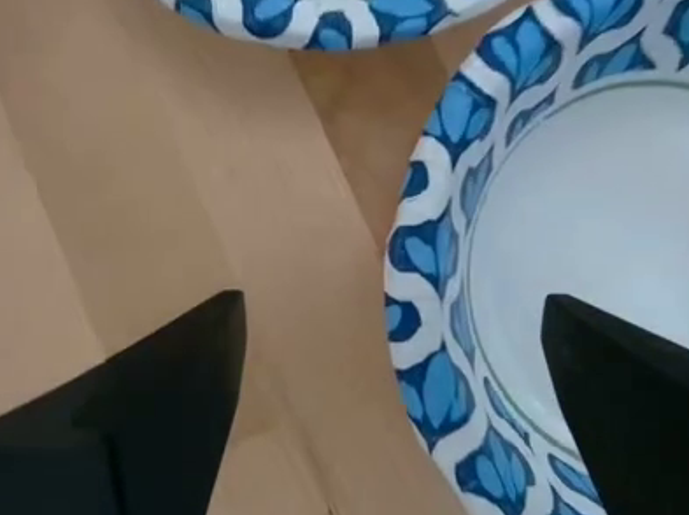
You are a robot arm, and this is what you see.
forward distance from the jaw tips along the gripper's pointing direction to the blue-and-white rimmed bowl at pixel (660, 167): 9 cm
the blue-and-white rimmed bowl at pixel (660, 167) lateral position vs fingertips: 9 cm to the right
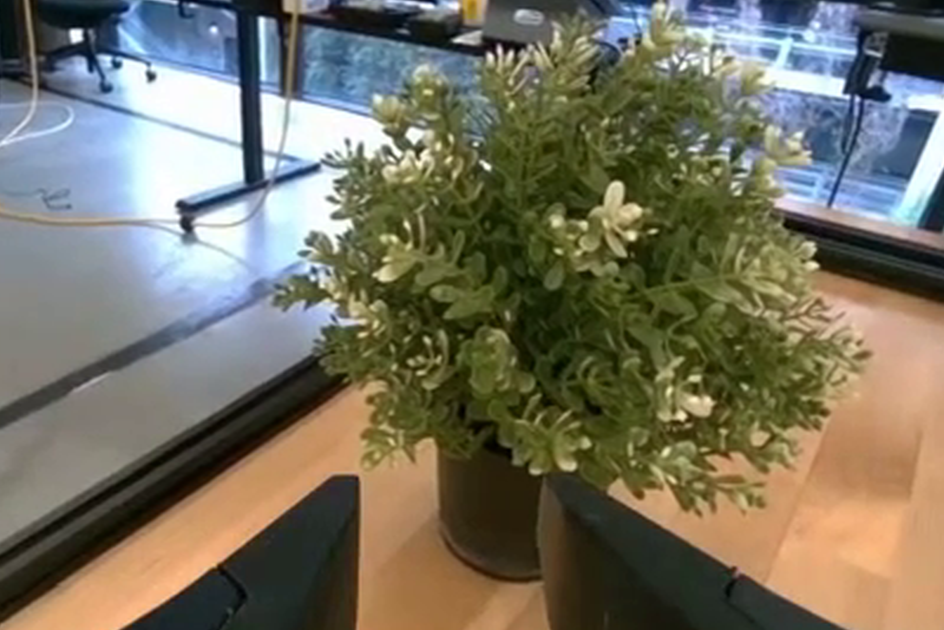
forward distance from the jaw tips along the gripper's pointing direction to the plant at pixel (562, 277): 13 cm
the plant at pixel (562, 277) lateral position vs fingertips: 4 cm to the right
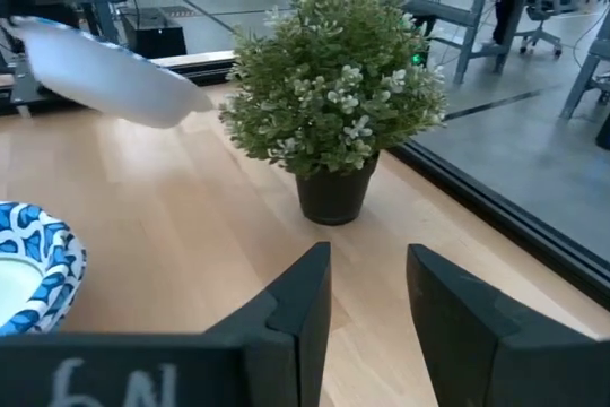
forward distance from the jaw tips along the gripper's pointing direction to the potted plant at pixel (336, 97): 14 cm
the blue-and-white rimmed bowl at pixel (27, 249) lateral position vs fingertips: 24 cm to the left
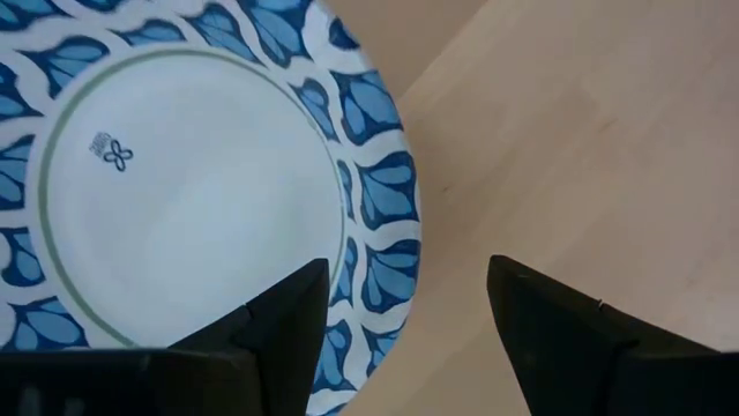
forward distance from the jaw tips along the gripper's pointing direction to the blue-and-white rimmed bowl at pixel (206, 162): 5 cm
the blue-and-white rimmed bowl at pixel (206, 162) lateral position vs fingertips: 8 cm to the left
